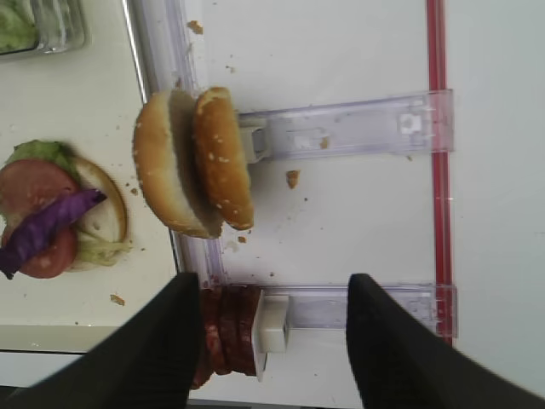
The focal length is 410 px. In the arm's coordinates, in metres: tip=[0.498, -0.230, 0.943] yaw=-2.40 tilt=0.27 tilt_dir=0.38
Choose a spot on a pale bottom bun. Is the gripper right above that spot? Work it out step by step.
Pale bottom bun: at (163, 153)
Spot straight below the gripper: (337, 170)
Gap right in the picture ≈ -0.076 m
Gap up in the picture ≈ 0.025 m
Picture right, in the arm's axes = (cos(yaw), sin(yaw)) = (cos(-2.40), sin(-2.40)) = (-0.737, -0.675)
Picture up, in the arm's axes = (-sin(yaw), cos(yaw)) = (0.675, -0.737)
Move = gap right × picture right + gap up × picture up = -0.076 × (-0.737, -0.675) + 0.025 × (0.675, -0.737) = (0.073, 0.033) m
Goal = tip + move = (0.498, -0.230) + (0.073, 0.033) = (0.571, -0.197) m
Distance to move = √(0.073² + 0.033²) = 0.080 m
Lined up (within 0.02 m)? 0.080 ≥ 0.02, so no
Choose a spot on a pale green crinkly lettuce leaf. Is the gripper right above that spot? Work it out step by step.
Pale green crinkly lettuce leaf: at (54, 152)
Spot straight below the gripper: (337, 170)
Gap right in the picture ≈ -0.200 m
Gap up in the picture ≈ 0.007 m
Picture right, in the arm's axes = (cos(yaw), sin(yaw)) = (cos(-2.40), sin(-2.40)) = (-0.737, -0.675)
Picture up, in the arm's axes = (-sin(yaw), cos(yaw)) = (0.675, -0.737)
Move = gap right × picture right + gap up × picture up = -0.200 × (-0.737, -0.675) + 0.007 × (0.675, -0.737) = (0.152, 0.130) m
Goal = tip + move = (0.498, -0.230) + (0.152, 0.130) = (0.650, -0.100) m
Distance to move = √(0.152² + 0.130²) = 0.200 m
Lined up (within 0.02 m)? 0.200 ≥ 0.02, so no
